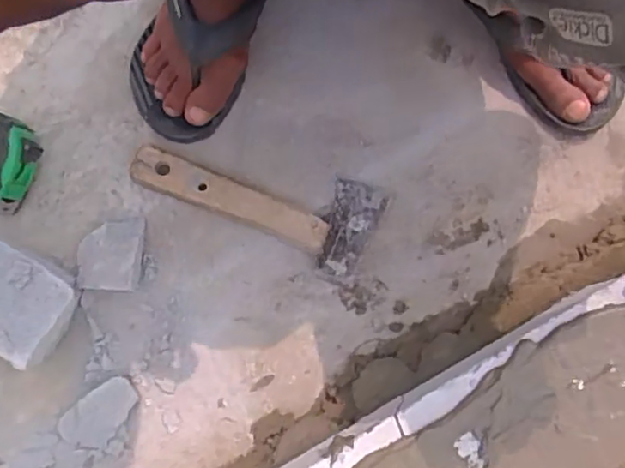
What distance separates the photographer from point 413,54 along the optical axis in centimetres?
59.3

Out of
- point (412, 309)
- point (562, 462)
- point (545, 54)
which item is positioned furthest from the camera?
point (412, 309)

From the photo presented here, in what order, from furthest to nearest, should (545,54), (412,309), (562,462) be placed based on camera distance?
(412,309), (562,462), (545,54)

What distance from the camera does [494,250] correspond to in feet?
1.837

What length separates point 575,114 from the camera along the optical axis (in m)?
0.552

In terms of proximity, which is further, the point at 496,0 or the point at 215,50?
the point at 215,50

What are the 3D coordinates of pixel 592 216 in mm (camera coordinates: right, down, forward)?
(262, -17, 561)

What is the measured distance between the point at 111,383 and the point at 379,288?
24.5cm

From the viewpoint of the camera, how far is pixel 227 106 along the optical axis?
0.596m

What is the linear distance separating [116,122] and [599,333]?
461mm

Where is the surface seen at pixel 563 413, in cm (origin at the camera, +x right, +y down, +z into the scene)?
(16.5, 11.6, 40.7)

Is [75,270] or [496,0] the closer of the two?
[496,0]

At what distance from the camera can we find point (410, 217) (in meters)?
0.573

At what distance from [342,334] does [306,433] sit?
86mm

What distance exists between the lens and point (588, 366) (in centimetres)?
41.3

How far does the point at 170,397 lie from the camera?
557mm

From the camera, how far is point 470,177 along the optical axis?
1.877 ft

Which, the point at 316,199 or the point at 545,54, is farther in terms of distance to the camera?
the point at 316,199

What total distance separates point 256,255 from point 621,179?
1.155 feet

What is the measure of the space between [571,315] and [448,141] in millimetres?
216

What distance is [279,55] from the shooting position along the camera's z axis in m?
0.597

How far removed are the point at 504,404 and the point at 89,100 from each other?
46.2cm

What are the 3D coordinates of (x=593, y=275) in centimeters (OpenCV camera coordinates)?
(25.2, 3.6, 54.3)
